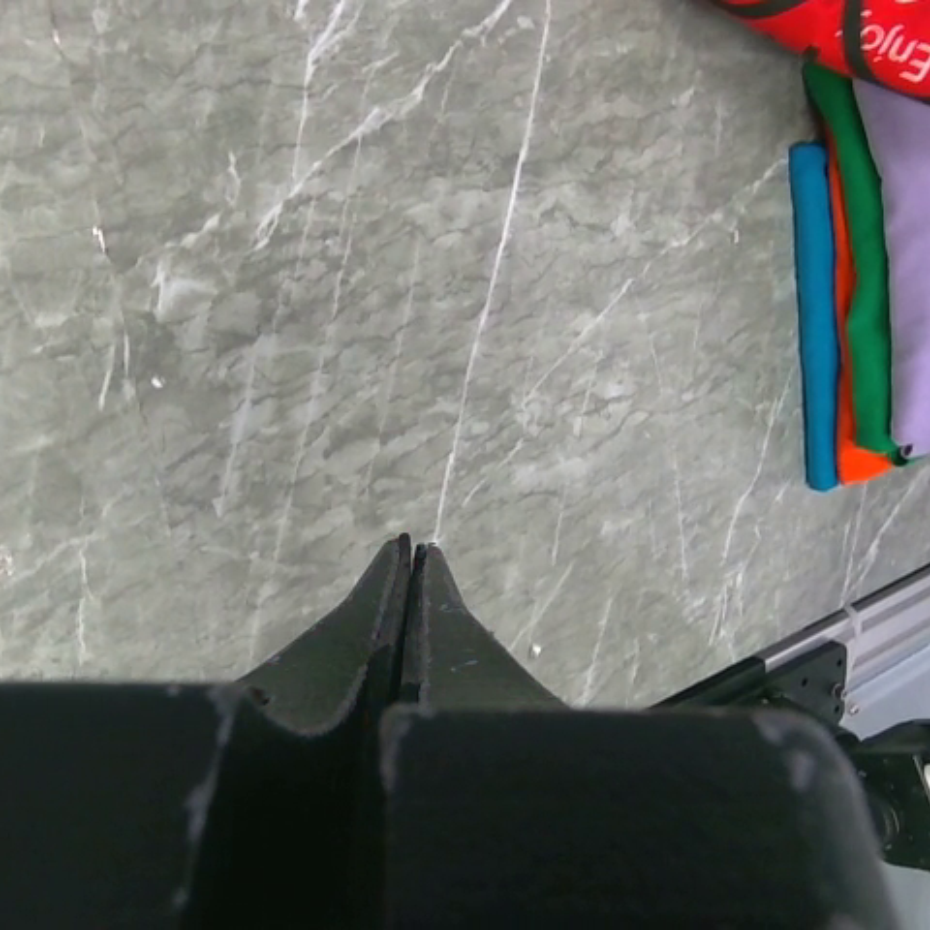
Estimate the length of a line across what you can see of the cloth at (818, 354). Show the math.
True span ≈ 21.7 cm
Edges: (807, 143), (826, 490)
Span in pixels = √((826 - 807)² + (490 - 143)²) = 348 px
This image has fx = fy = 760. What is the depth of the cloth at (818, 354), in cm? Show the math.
Distance from the camera = focal length × true span / span in pixels = 760 × 21.7 / 348 = 47.4 cm
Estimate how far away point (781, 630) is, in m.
0.533
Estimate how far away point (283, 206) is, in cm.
30.7
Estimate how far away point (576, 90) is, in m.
0.364
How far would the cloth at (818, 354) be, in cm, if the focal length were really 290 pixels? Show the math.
Distance from the camera = focal length × true span / span in pixels = 290 × 21.7 / 348 = 18.1 cm
